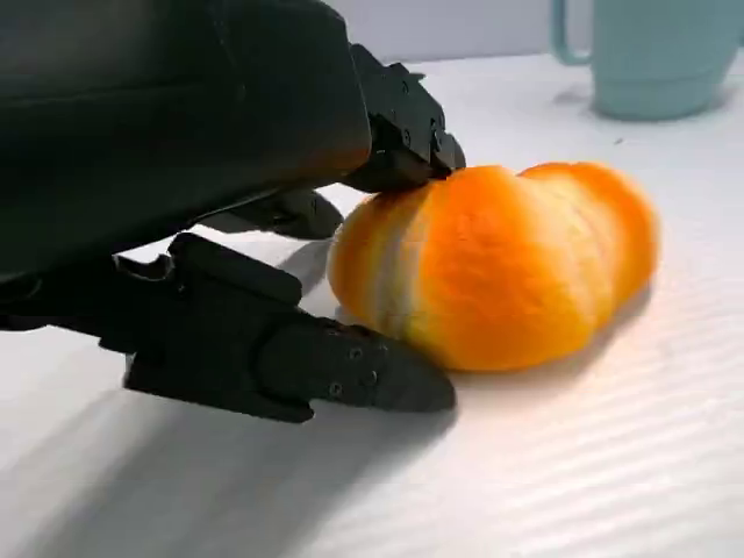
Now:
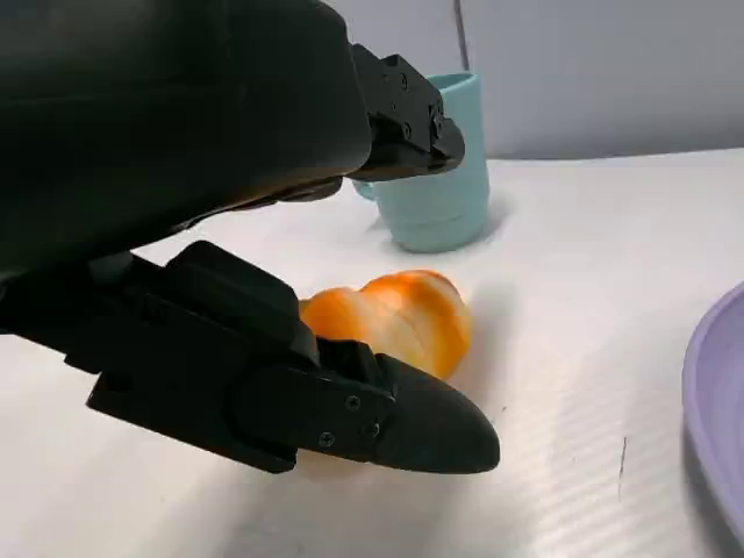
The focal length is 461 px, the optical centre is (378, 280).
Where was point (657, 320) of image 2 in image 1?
out of view
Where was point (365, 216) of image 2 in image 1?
[535, 92]
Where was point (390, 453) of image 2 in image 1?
on the gripper
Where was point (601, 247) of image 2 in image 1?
out of view
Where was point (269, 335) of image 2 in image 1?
on the gripper
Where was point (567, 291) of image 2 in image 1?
out of view
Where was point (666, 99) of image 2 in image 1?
out of view
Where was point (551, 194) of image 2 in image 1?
out of view
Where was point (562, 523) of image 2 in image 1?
out of view
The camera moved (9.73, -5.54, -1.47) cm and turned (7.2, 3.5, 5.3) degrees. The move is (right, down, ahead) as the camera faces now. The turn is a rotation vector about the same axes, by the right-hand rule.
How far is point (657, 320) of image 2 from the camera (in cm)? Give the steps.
Same point in image 1: out of view, so can't triangulate
Depth by eye ≈ 19.1 cm
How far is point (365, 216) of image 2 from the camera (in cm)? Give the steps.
Same point in image 1: (535, 92)
Lens distortion: small
Corrected for the turn = (535, 92) rotated by (-7.2, -3.5, -5.3) degrees = (484, 148)
Shift in x = 484 - 365 = 119 px
Pixels from centre = 484 - 378 = 106 px
Depth = (focal length × move right - pixels from centre × move ahead) / shift = (461 × 9.73 - 106 × (-1.47)) / 119 = (4485.53 - (-155.82)) / 119 = 4641.35 / 119 = 39.0 cm
